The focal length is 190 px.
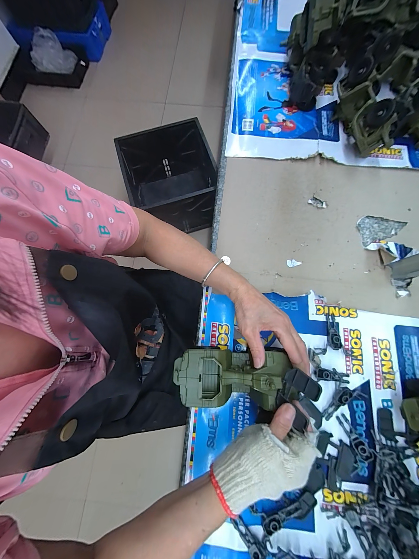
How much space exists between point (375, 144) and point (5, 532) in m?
0.750

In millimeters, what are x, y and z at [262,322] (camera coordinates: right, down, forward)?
(78, 63, 283)

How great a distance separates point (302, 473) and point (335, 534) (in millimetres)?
189

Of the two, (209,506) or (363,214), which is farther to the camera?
(363,214)

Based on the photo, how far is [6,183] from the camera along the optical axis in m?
0.156

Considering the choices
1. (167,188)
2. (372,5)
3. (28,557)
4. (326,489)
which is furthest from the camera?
(167,188)

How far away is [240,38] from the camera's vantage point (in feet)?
1.748

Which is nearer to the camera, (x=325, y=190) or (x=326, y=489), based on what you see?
(x=326, y=489)

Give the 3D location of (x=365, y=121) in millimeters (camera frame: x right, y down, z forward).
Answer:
(321, -325, 396)

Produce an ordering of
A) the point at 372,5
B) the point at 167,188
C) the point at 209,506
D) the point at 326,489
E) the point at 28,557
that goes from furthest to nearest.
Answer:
the point at 167,188, the point at 372,5, the point at 326,489, the point at 209,506, the point at 28,557

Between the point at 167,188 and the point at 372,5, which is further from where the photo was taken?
the point at 167,188

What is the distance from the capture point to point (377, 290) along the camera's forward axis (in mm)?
373

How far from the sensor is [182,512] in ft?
0.730

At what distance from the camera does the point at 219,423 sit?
0.326 m

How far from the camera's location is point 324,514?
0.289 m

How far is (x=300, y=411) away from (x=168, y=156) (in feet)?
4.182

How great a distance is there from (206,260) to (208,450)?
0.312 m

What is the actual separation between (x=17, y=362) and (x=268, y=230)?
41.9 cm

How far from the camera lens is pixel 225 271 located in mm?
316

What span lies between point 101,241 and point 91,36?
1.984 meters

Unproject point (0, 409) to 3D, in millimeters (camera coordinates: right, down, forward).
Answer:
(-144, 89, 132)

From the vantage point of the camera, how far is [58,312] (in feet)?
0.628

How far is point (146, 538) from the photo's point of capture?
0.706 feet
